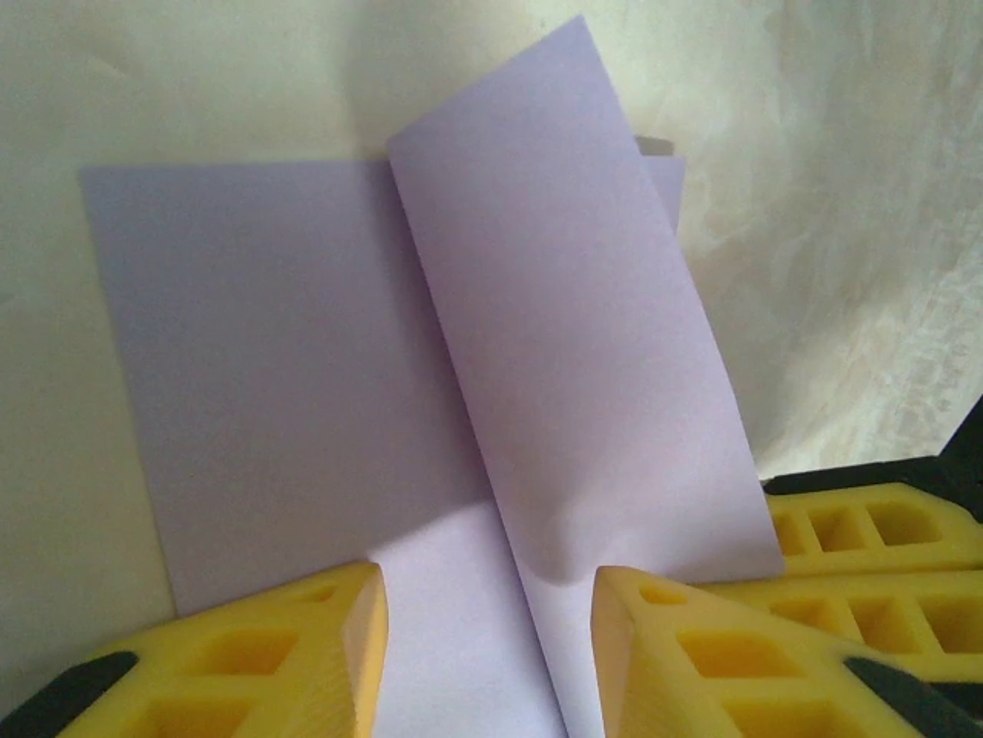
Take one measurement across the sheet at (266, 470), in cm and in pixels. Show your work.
Physical size ≈ 4.6 cm
Opposite edges: (154, 505), (465, 409)
Size in pixels = √((465 - 154)² + (505 - 409)²) = 325 px
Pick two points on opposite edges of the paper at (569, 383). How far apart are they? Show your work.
Physical size ≈ 3.7 cm
Opposite edges: (470, 415), (712, 339)
Size in pixels = √((712 - 470)² + (415 - 339)²) = 254 px
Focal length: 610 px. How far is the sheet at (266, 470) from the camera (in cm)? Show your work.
Depth = focal length × physical size / size in pixels = 610 × 4.6 / 325 = 8.6 cm
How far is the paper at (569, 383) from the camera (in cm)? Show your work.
Depth = focal length × physical size / size in pixels = 610 × 3.7 / 254 = 8.9 cm
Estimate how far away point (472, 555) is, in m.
0.108
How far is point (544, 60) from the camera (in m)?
0.073
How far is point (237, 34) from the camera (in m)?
0.061
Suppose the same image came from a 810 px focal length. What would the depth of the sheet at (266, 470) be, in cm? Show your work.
Depth = focal length × physical size / size in pixels = 810 × 4.6 / 325 = 11.5 cm
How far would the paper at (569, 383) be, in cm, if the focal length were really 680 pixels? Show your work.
Depth = focal length × physical size / size in pixels = 680 × 3.7 / 254 = 9.9 cm
